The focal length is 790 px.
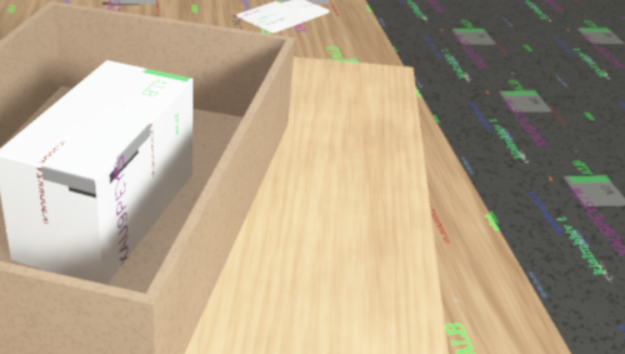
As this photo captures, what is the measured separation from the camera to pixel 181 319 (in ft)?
1.315

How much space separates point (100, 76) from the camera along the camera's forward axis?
50.4 centimetres

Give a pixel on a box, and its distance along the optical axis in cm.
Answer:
(96,170), 41.6 cm

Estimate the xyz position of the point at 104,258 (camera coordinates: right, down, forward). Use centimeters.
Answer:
(-11.9, 4.7, 44.2)

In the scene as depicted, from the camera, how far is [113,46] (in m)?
0.618

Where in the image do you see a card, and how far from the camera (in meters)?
[283,14], 0.817 meters

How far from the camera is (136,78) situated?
1.662ft

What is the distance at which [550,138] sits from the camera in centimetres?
193.5

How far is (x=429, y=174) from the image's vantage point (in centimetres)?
59.1

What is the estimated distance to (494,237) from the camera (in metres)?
0.535

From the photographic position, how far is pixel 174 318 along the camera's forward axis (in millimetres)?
385
